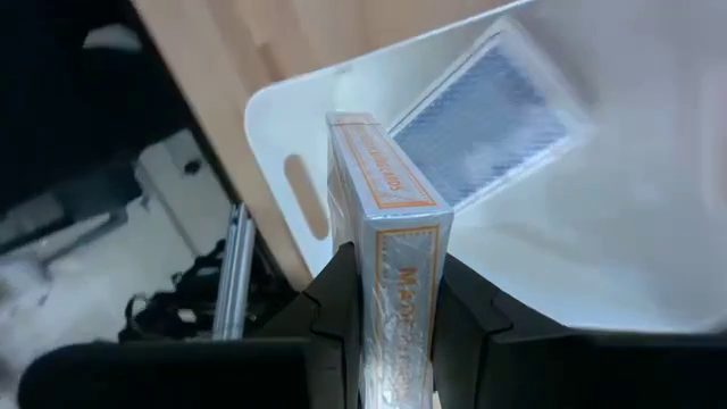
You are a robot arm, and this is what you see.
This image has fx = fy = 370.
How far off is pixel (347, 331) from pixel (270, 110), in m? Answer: Around 0.149 m
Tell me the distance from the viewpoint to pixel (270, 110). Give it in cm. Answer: Around 18.7 cm
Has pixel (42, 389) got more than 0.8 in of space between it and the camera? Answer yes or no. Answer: Yes
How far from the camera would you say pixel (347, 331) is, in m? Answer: Around 0.062 m
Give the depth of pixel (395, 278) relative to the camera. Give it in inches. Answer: Around 3.1 in
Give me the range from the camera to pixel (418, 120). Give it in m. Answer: Around 0.194 m
